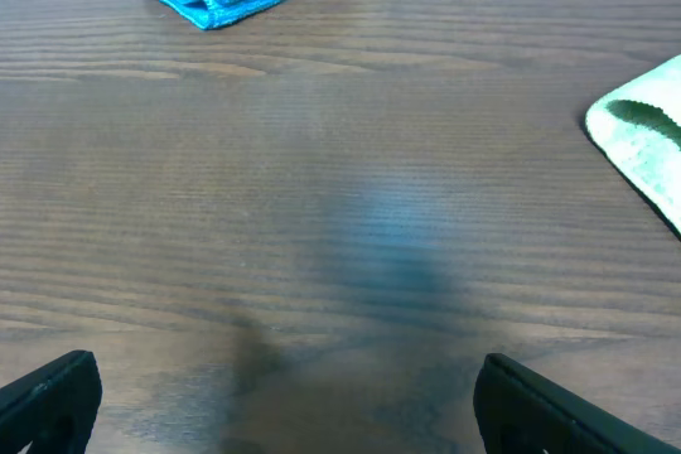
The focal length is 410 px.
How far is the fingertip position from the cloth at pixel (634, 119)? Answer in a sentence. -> Distance is 255mm.
